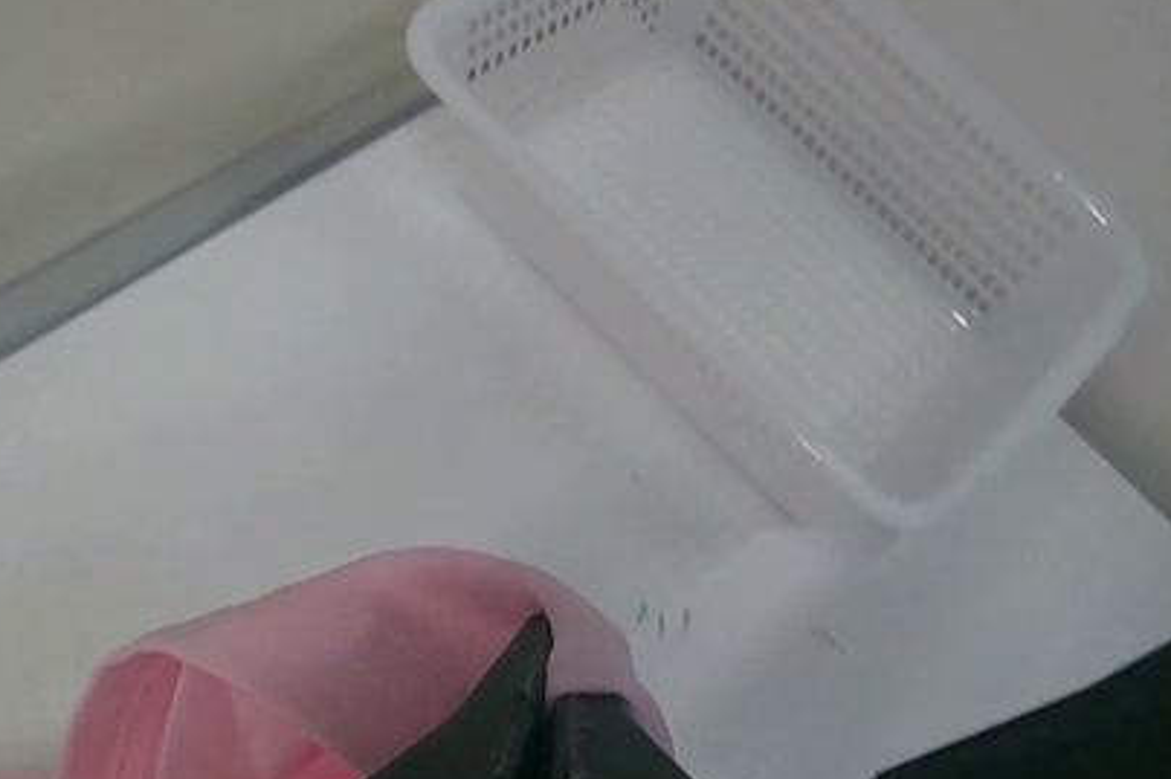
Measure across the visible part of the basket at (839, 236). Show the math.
Actual size ≈ 24.9 cm
Opposite edges: (609, 344), (914, 31)
Apparent size = √((914 - 609)² + (344 - 31)²) = 437 px
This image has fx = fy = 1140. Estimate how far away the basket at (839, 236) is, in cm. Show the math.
Distance = focal length · actual size / apparent size = 1140 · 24.9 / 437 = 65.0 cm
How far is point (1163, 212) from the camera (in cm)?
61.2
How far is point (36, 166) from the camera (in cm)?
50.4
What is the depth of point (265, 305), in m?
0.568
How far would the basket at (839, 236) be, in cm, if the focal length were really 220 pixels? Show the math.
Distance = focal length · actual size / apparent size = 220 · 24.9 / 437 = 12.5 cm
